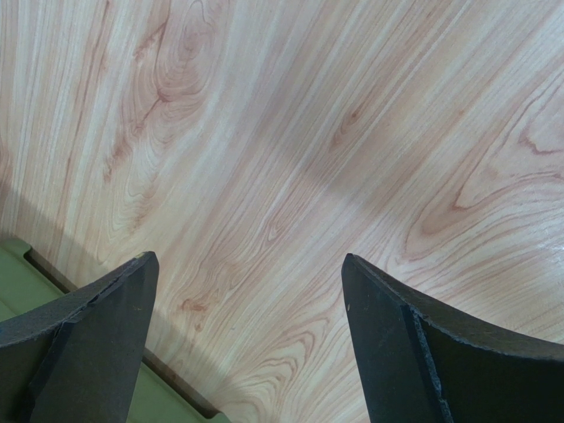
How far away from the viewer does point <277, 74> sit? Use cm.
20 cm
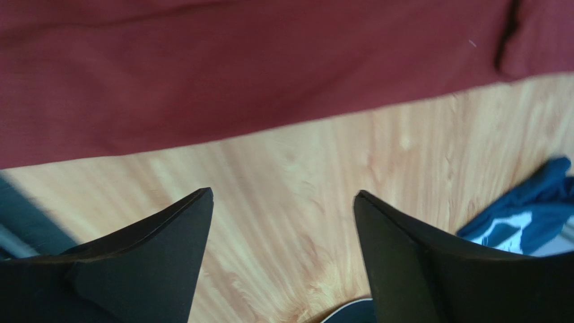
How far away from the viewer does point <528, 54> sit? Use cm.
29 cm
